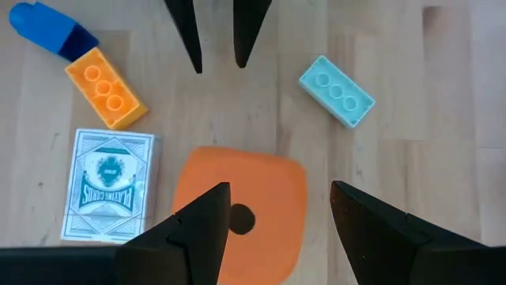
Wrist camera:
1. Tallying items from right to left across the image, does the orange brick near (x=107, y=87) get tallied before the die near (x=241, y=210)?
no
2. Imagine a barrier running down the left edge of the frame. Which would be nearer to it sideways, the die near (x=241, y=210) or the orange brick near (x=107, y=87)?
the orange brick
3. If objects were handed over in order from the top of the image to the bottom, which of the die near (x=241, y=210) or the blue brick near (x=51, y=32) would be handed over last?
the die
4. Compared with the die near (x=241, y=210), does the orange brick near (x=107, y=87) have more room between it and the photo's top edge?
no
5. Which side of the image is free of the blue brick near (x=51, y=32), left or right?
right
